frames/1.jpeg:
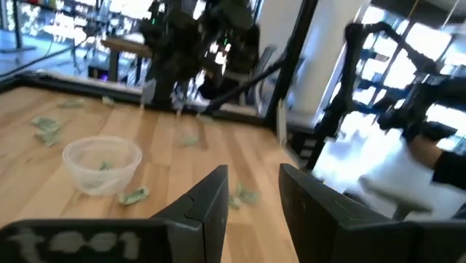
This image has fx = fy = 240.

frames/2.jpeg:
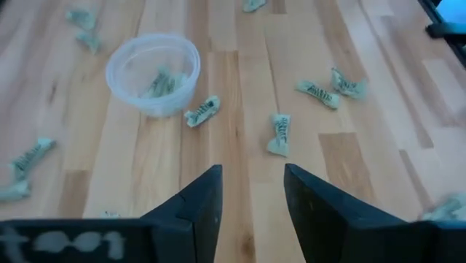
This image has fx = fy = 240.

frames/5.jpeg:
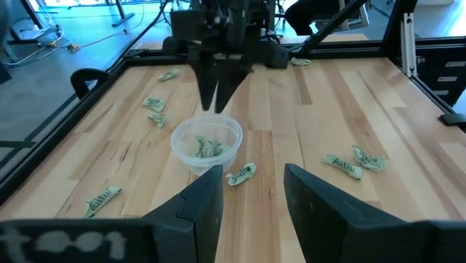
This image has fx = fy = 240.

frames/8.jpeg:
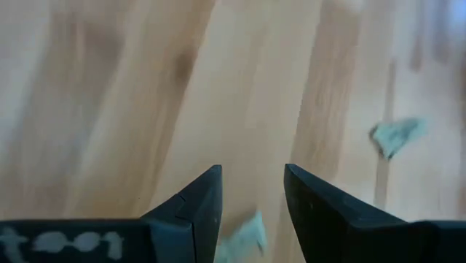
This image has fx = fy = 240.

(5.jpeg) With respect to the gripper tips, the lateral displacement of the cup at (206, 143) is 2 inches left.
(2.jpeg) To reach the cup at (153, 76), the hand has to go left.
